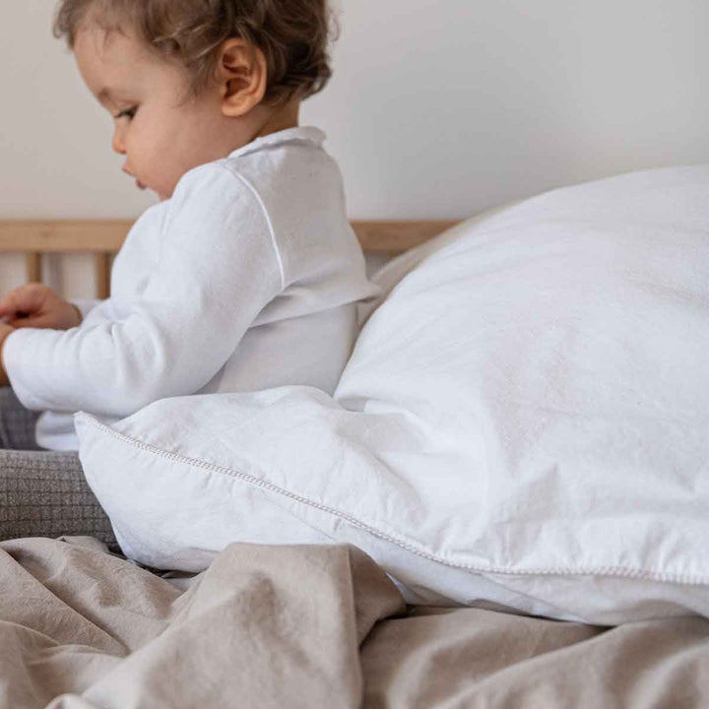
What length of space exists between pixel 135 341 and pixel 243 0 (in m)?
0.33

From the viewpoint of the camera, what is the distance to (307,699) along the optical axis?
21.1 inches

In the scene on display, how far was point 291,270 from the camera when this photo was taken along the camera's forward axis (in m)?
0.93

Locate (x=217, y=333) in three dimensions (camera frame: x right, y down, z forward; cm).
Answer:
(-11, -2, 90)

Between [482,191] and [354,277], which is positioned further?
[482,191]

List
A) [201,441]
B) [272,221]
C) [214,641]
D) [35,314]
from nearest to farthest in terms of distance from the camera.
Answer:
1. [214,641]
2. [201,441]
3. [272,221]
4. [35,314]

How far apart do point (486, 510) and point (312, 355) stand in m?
0.35

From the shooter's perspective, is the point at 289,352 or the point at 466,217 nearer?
the point at 289,352

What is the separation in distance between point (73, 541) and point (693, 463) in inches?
18.5

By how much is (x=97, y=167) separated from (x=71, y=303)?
220 mm

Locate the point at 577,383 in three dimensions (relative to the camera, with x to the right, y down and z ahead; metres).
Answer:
(0.15, 0.02, 0.71)

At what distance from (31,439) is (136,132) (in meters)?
0.37

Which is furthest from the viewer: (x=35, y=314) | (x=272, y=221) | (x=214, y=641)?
(x=35, y=314)

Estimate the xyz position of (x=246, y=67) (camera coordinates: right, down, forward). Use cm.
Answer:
(-10, -27, 100)

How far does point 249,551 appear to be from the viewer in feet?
2.09

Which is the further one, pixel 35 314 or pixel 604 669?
pixel 35 314

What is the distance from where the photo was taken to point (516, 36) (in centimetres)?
126

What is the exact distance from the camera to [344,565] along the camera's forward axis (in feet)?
2.03

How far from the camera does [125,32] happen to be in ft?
3.23

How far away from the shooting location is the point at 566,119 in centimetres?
127

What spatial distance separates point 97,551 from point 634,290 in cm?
43

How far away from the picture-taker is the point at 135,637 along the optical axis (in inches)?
26.1

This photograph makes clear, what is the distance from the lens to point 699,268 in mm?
761
